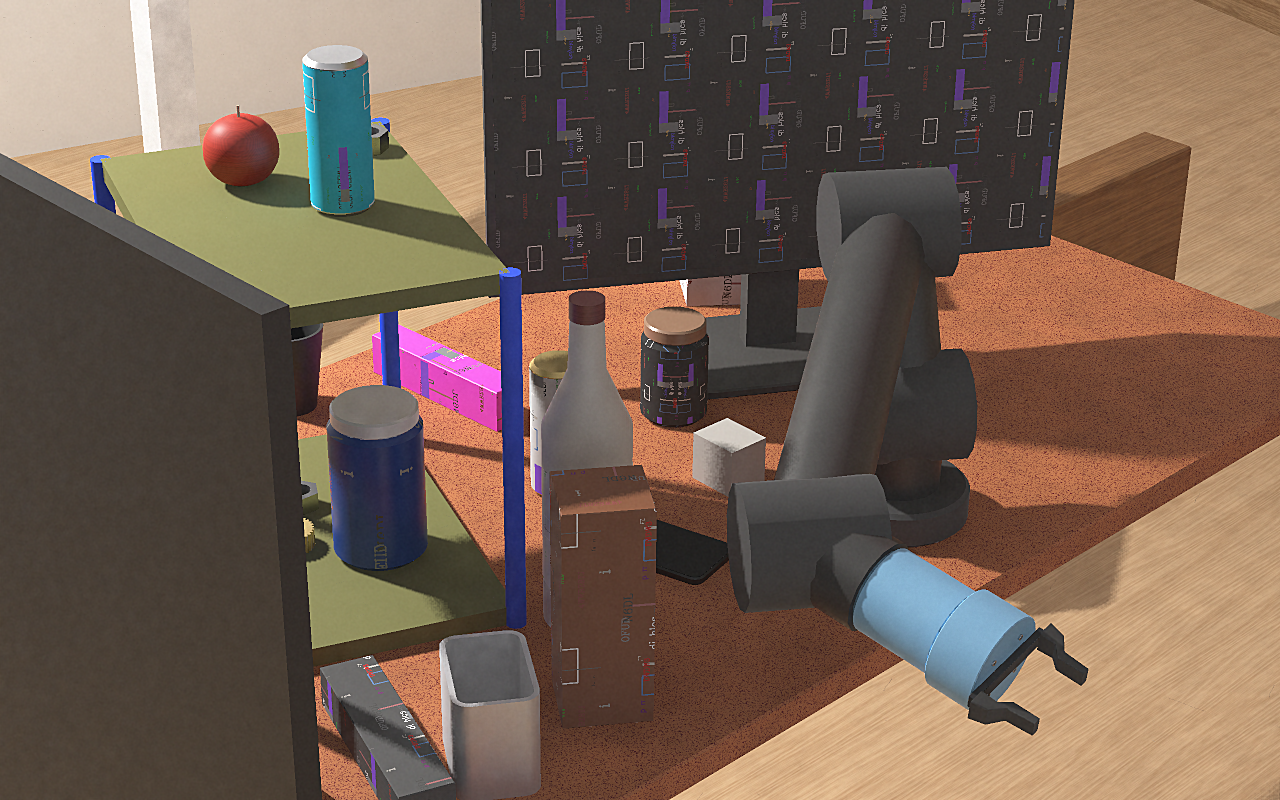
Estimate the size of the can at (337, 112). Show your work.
Physical size: about 14.1 cm
Edge pixels: (334, 45), (344, 216)
Apparent size = sqrt((344 - 334)^2 + (216 - 45)^2) = 171 px
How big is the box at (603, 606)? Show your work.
Physical size: about 21.0 cm
Edge pixels: (603, 467), (603, 724)
Apparent size = 724 - 467 = 257 px
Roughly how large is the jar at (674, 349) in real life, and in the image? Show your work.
Physical size: about 11.9 cm
Edge pixels: (673, 427), (675, 306)
Apparent size = sqrt((675 - 673)^2 + (427 - 306)^2) = 121 px
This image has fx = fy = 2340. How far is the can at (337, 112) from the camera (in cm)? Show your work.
Distance = focal length * physical size / apparent size = 2340 * 14.1 / 171 = 192.9 cm
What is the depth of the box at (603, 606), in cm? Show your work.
Distance = focal length * physical size / apparent size = 2340 * 21.0 / 257 = 191.2 cm
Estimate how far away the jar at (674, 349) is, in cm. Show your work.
Distance = focal length * physical size / apparent size = 2340 * 11.9 / 121 = 230.1 cm
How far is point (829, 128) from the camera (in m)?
2.355
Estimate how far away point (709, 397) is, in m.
2.374
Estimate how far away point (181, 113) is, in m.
3.830
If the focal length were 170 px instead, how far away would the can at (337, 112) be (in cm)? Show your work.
Distance = focal length * physical size / apparent size = 170 * 14.1 / 171 = 14.0 cm
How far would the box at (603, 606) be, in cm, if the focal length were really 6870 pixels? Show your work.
Distance = focal length * physical size / apparent size = 6870 * 21.0 / 257 = 561.4 cm
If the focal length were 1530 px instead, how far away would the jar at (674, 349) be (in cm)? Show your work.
Distance = focal length * physical size / apparent size = 1530 * 11.9 / 121 = 150.5 cm
